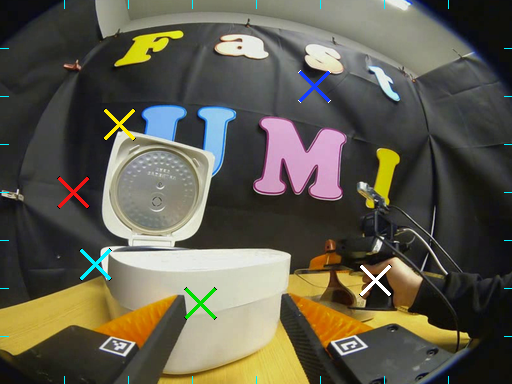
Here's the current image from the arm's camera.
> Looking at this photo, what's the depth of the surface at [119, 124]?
57.2cm
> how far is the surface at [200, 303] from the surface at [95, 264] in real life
72.2cm
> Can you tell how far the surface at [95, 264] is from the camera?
55.2cm
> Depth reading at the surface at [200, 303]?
14.2cm
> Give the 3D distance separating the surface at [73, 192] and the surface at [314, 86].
105.0cm
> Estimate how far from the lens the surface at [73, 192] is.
53.5cm
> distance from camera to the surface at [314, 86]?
71.8cm
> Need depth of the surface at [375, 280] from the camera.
27.9cm
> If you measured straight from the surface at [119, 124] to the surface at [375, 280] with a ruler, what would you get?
86.5cm
